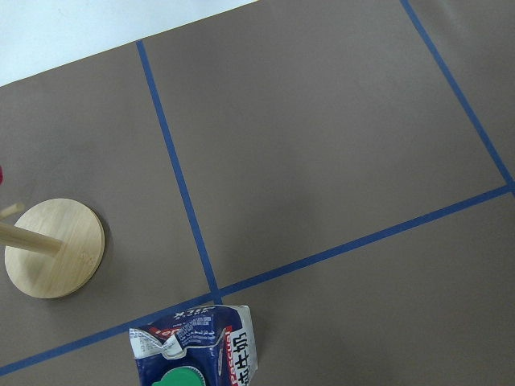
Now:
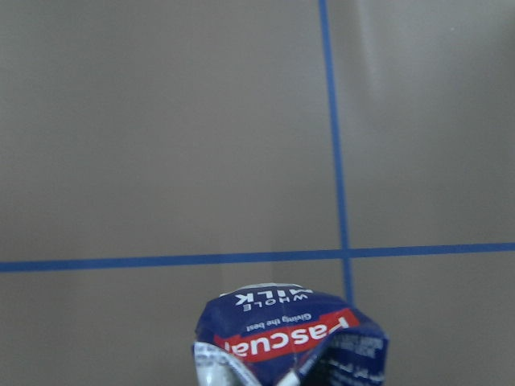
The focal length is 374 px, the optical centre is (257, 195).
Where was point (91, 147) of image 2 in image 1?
[275, 173]
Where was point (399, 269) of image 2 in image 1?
out of view
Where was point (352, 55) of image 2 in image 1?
[443, 26]
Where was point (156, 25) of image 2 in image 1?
[281, 65]
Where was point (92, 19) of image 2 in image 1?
[234, 79]
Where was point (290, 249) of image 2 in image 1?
[461, 199]
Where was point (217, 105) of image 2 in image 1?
[353, 107]
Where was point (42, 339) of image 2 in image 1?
[302, 324]
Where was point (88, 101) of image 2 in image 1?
[259, 140]
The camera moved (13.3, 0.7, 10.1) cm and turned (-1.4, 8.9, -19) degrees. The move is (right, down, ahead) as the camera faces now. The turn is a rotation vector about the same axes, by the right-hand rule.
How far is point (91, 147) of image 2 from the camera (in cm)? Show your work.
In image 1: (275, 173)
Lens distortion: small
Corrected for the turn = (275, 173) rotated by (1.4, -8.9, 19) degrees = (226, 161)
Disparity in x = 226 − 91 = 135 px
Pixels from centre = 226 − 257 = -31 px
Depth = (focal length × move right − pixels from centre × move ahead) / disparity = (374 × 13.3 − (-31) × 10.1) / 135 = (4974.2 − (-313.1)) / 135 = 5287.3 / 135 = 39.2 cm
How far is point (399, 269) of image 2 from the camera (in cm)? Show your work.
In image 1: out of view, so can't triangulate
Estimated depth ≈ 42.4 cm
